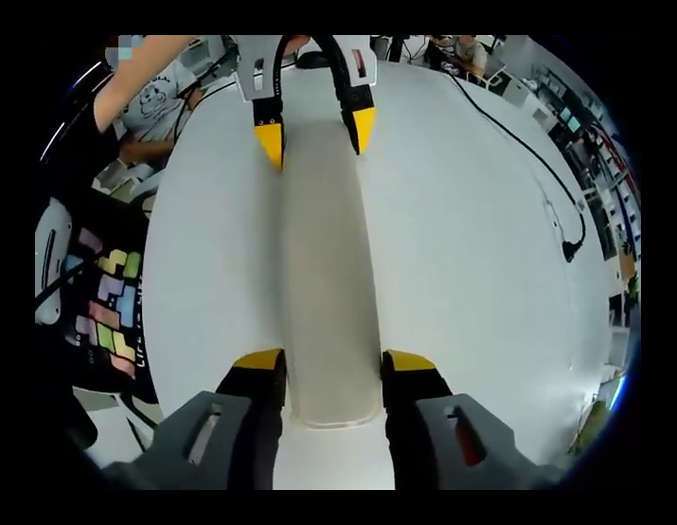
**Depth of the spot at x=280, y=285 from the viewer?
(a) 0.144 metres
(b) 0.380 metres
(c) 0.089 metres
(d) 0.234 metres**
a

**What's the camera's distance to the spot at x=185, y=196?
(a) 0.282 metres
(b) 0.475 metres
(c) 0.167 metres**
c

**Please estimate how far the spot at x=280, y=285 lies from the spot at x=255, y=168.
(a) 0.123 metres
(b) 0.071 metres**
a

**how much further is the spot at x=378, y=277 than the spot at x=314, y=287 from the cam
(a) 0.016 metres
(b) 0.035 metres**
b

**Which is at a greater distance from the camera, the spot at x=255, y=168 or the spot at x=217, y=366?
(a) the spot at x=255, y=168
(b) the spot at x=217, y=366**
a

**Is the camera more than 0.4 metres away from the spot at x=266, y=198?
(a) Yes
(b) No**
b

